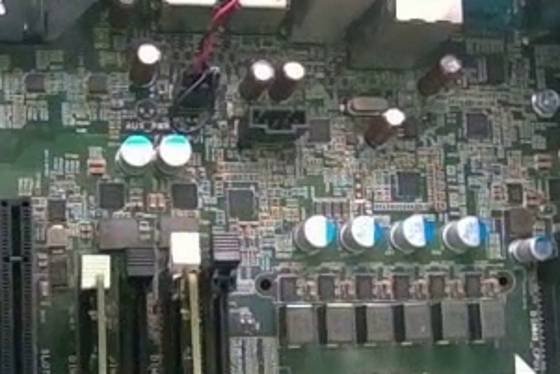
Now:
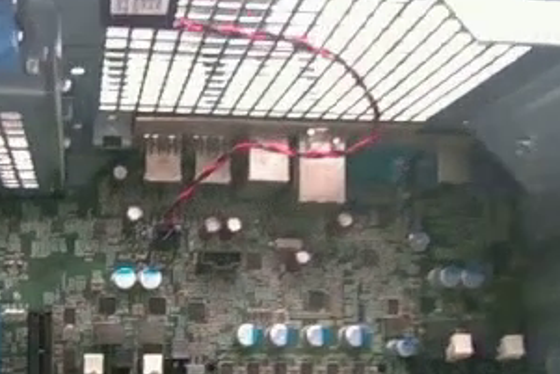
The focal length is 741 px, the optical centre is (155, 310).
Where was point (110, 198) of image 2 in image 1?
[111, 42]
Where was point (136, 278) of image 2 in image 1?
[155, 151]
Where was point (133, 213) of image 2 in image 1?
[146, 54]
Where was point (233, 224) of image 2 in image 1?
[293, 70]
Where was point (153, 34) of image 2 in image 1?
out of view
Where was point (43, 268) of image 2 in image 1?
[16, 144]
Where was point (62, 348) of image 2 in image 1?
[47, 259]
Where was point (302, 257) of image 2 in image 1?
[393, 117]
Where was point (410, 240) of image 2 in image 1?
[533, 103]
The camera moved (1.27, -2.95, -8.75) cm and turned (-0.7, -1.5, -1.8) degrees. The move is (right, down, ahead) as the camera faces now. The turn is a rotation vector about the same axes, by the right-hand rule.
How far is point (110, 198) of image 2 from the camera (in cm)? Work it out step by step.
Match in image 1: (111, 42)
Lens distortion: small
Without the rotation = (111, 42) rotated by (0.7, 1.5, 1.8) degrees = (139, 31)
Disparity in y = 31 - 198 = -167 px
Pixels from centre = 31 - 310 = -279 px
Depth = (focal length * move down - pixels from centre * move ahead) / disparity = (741 * (-2.95) - (-279) * (-8.75)) / (-167) = (-2185.95 - 2441.25) / (-167) = -4627.2 / (-167) = 27.7 cm
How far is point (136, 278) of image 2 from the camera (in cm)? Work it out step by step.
Match in image 1: (155, 151)
Lens distortion: small
Without the rotation = (155, 151) rotated by (0.7, 1.5, 1.8) degrees = (180, 142)
Disparity in y = 142 - 278 = -136 px
Pixels from centre = 142 - 310 = -168 px
Depth = (focal length * move down - pixels from centre * move ahead) / disparity = (741 * (-2.95) - (-168) * (-8.75)) / (-136) = (-2185.95 - 1470) / (-136) = -3655.95 / (-136) = 26.9 cm
